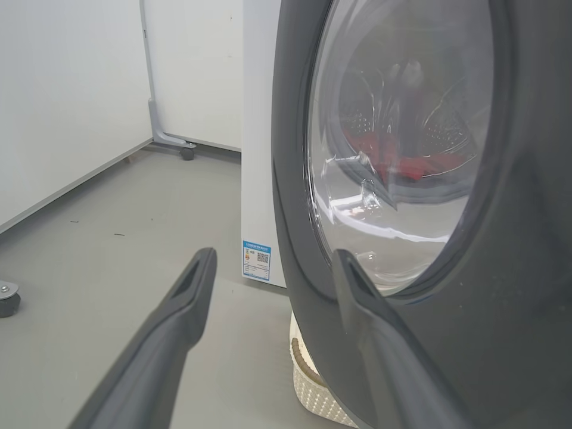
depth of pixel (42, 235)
About 79.2 centimeters
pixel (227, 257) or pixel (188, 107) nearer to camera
Pixel (227, 257)
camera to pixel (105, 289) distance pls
About 65.3 centimeters
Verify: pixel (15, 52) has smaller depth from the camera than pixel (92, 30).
Yes
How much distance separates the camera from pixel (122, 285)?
About 67.1 centimeters
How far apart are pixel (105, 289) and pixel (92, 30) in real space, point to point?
About 78.6 centimeters
